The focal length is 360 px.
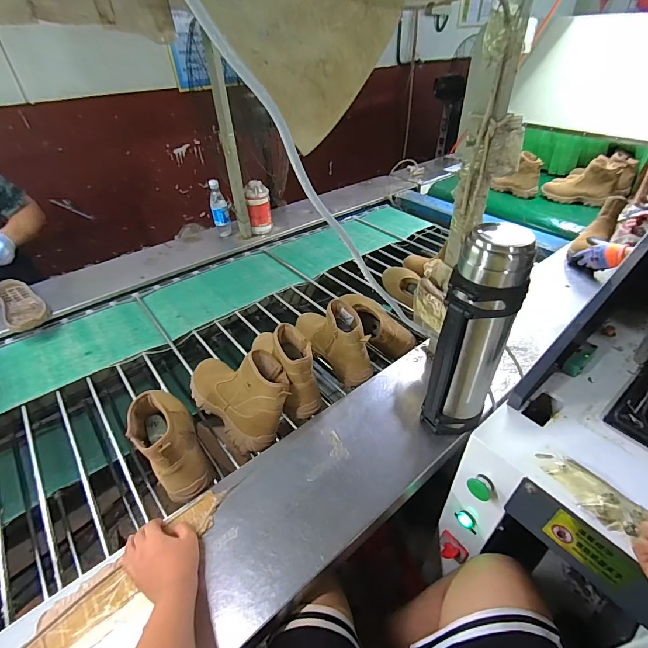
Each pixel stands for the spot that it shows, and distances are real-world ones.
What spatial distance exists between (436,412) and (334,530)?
11.21 inches

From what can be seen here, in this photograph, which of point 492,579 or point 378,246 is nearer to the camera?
point 492,579

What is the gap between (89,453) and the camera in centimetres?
111.6

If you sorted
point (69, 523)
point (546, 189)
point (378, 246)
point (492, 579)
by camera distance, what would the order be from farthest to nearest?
1. point (546, 189)
2. point (378, 246)
3. point (69, 523)
4. point (492, 579)

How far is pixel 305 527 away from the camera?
586 millimetres

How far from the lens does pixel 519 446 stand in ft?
1.710

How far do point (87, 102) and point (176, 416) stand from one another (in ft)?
6.742

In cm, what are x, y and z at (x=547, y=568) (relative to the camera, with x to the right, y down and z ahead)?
(48.2, 53.0, 72.9)

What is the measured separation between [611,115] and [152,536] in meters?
2.279

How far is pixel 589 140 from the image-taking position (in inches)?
66.30

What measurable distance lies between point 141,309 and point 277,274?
1.470 feet

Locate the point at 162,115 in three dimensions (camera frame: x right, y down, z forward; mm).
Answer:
(-951, -1223, 2258)

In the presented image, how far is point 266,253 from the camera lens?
4.603 ft

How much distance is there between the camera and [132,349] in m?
1.004

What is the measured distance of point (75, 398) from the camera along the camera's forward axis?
1.257m

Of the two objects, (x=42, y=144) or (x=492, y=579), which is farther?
(x=42, y=144)

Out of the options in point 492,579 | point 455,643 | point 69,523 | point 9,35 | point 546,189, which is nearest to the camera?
point 455,643

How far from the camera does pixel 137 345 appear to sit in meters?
1.019

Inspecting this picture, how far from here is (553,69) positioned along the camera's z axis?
1730mm

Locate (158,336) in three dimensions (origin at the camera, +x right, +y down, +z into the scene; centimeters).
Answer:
(-46.8, 4.0, 104.9)

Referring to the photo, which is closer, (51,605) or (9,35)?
(51,605)

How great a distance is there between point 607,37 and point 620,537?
207.7 cm

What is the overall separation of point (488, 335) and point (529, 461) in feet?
0.656
